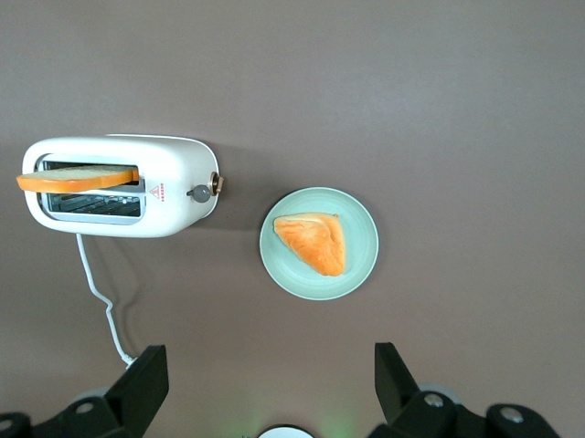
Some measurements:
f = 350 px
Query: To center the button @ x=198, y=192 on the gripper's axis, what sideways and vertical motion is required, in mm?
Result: You'd move 121 mm left and 50 mm up.
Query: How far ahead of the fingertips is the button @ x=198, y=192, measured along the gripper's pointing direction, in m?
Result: 0.320 m from the fingertips.
